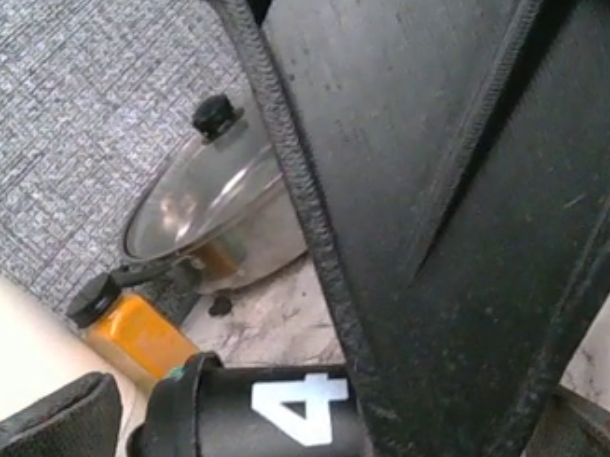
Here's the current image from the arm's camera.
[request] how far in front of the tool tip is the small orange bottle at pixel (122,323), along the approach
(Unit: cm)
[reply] About 23.4 cm, forward only.
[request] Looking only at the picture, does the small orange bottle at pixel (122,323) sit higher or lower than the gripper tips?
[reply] In the picture, the small orange bottle at pixel (122,323) appears higher than the gripper tips.
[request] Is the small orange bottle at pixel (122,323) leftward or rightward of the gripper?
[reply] Easy: left.
